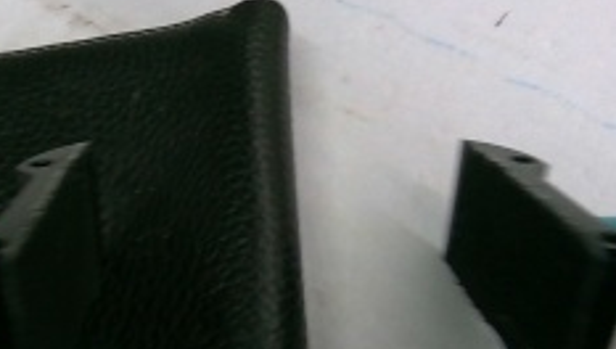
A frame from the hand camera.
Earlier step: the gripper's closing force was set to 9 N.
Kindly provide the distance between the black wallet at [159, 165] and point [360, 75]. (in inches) 2 inches
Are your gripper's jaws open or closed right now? Open
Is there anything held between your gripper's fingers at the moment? Nothing appears to be gripped
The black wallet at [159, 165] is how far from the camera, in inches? 4 inches.
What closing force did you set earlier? 9 N
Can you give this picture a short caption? Black leather-like item on a white surface
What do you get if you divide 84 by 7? Dividing 84 by 7 gives 12.
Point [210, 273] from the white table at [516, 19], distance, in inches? Straight line: 3 inches.
